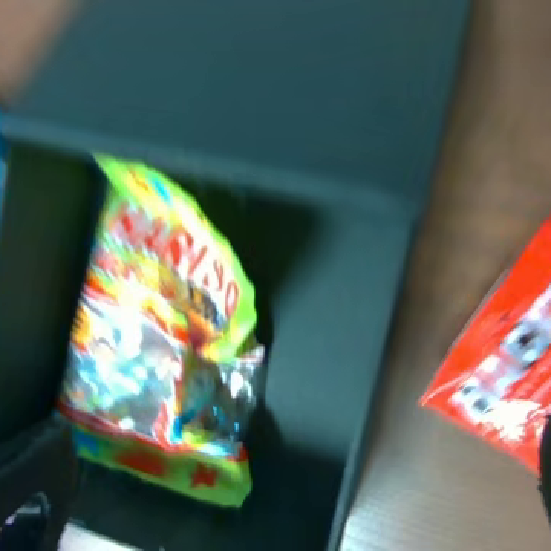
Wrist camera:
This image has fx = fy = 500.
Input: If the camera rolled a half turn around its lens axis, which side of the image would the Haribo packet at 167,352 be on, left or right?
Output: Right.
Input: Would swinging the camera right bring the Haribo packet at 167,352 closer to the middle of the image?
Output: No.
